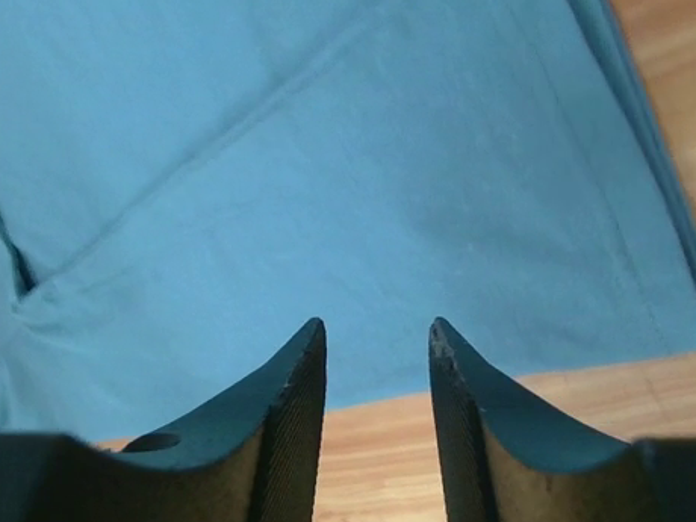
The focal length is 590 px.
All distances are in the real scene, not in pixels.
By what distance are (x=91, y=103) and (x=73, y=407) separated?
0.258 meters

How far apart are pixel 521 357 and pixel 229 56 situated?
0.578 ft

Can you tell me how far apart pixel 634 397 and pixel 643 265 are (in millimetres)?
54

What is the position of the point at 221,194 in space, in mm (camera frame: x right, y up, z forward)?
(-61, 32, 287)

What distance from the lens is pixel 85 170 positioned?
34.3cm

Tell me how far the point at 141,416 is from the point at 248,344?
0.140 metres

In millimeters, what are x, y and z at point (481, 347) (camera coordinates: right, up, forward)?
(55, -35, 239)

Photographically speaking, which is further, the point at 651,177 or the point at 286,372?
the point at 651,177

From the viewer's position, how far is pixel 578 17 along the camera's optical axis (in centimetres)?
17.3

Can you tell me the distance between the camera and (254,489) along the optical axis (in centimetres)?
6.1

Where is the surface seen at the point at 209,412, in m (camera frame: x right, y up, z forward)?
(-0.021, -0.023, 0.090)

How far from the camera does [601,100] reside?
178mm

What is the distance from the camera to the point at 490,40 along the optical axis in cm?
19.0

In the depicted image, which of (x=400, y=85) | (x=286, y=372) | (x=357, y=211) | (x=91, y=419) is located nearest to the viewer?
(x=286, y=372)

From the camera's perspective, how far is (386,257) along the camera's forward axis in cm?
24.8

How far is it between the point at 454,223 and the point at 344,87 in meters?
0.068

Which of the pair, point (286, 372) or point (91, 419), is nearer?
point (286, 372)

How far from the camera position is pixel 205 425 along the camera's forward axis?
0.082 meters

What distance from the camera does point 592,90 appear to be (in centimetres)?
17.8

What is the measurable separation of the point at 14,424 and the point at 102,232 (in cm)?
29.8

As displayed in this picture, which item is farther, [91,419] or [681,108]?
[91,419]

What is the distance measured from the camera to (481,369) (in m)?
0.106

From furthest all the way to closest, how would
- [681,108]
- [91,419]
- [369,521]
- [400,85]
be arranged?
[91,419], [369,521], [400,85], [681,108]
